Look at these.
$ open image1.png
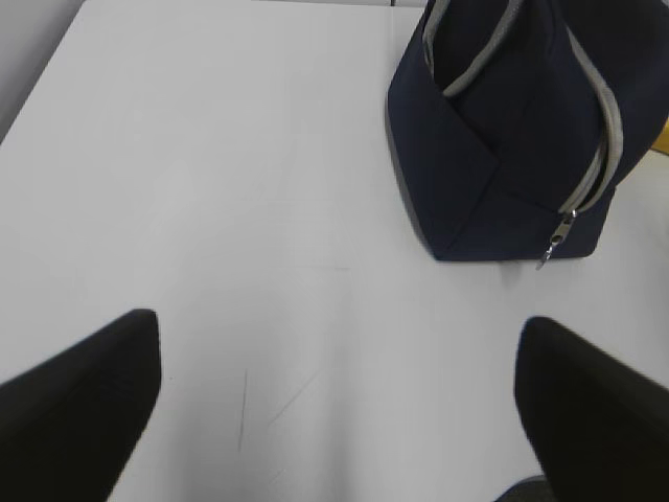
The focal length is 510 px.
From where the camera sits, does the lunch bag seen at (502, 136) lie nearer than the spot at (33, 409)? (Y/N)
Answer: N
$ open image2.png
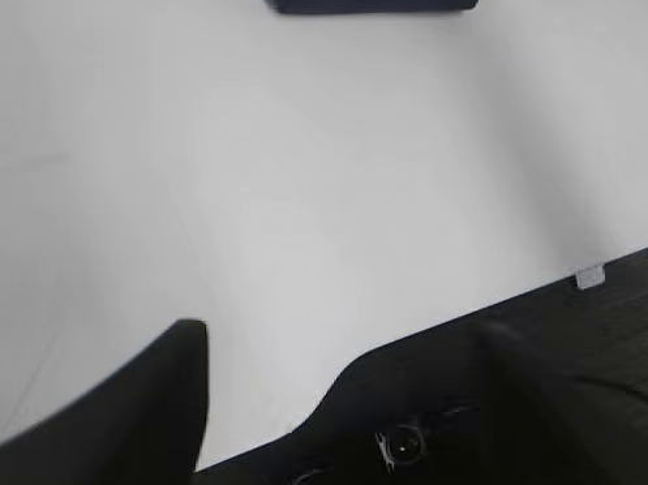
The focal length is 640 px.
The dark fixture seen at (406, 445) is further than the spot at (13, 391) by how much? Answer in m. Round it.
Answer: 0.60
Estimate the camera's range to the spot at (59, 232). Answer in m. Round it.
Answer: 0.33
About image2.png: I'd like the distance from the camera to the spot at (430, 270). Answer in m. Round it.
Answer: 0.36
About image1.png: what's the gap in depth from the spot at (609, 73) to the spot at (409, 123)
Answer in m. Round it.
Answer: 0.10
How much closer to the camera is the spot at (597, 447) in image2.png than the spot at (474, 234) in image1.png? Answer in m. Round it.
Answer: 0.26
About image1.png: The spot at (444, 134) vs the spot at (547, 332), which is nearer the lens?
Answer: spot at (547, 332)
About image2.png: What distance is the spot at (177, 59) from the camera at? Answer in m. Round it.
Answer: 0.37
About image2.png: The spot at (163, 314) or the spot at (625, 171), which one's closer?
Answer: spot at (163, 314)
